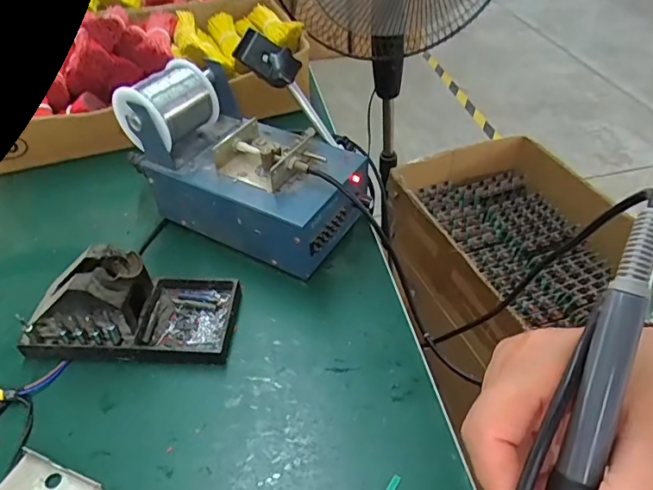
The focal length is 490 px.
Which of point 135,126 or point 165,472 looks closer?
point 165,472

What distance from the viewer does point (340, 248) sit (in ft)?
1.559

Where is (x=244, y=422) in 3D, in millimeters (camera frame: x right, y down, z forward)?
(-59, 127, 354)

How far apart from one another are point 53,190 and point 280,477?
423 millimetres

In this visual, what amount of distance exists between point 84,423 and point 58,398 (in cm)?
3.1

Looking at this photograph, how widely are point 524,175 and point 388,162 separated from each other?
367 millimetres

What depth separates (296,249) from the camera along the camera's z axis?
0.426m

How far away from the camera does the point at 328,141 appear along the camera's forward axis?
1.625ft

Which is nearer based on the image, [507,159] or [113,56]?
[113,56]

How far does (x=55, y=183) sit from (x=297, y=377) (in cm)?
38.7

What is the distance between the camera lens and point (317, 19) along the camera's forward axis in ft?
2.911

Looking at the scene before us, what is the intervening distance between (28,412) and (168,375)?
0.333ft

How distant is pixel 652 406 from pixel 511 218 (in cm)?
74.2

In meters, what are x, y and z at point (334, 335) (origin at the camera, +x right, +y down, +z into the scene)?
(0.006, 0.074, 0.406)

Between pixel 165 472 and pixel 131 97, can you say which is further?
pixel 131 97

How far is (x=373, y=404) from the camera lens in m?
0.361

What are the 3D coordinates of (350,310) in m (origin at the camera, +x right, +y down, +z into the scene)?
(0.021, 0.057, 0.424)

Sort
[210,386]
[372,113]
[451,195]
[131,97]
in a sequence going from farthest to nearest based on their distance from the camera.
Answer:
1. [372,113]
2. [451,195]
3. [131,97]
4. [210,386]

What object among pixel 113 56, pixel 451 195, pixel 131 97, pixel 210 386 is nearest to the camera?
pixel 210 386

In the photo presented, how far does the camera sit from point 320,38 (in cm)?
92.8

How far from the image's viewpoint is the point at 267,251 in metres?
0.448

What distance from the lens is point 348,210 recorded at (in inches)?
18.28

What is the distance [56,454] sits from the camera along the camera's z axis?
13.44 inches
